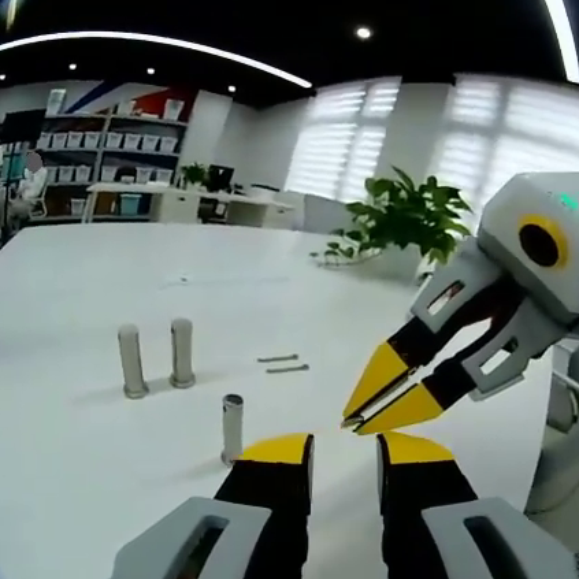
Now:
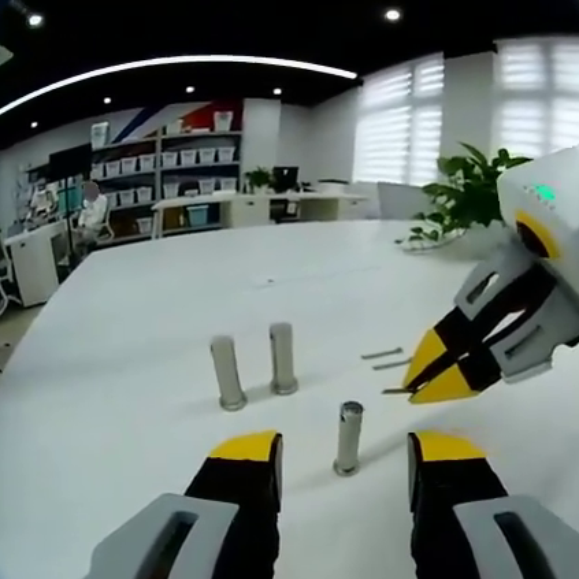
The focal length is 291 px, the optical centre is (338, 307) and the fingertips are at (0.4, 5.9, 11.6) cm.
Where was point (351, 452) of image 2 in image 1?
[235, 443]
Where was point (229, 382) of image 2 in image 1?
[133, 372]
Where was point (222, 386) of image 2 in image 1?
[126, 375]
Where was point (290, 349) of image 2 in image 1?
[189, 345]
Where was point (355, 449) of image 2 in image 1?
[239, 440]
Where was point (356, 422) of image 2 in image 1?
[237, 413]
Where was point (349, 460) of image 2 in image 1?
[234, 451]
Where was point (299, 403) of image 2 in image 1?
[195, 396]
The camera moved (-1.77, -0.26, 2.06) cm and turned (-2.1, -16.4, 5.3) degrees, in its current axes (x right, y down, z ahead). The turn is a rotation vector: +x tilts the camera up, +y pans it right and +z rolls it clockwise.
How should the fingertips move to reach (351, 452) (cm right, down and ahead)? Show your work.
Same point in image 1: (235, 443)
Lens distortion: too large to triangulate
Estimated depth ≈ 17.4 cm
Right of the camera ≈ 0.8 cm
Down from the camera ≈ 9.5 cm
Offset = (right, down, depth) - fingertips = (0.8, 9.5, 17.4) - (0.4, 5.9, 11.6) = (0.4, 3.6, 5.8) cm
Between the fingers? no
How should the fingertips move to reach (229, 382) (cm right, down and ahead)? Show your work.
Same point in image 1: (133, 372)
Lens distortion: too large to triangulate
Estimated depth ≈ 22.2 cm
Right of the camera ≈ -9.0 cm
Down from the camera ≈ 6.2 cm
Offset = (right, down, depth) - fingertips = (-9.0, 6.2, 22.2) - (0.4, 5.9, 11.6) = (-9.4, 0.3, 10.6) cm
Between the fingers? no
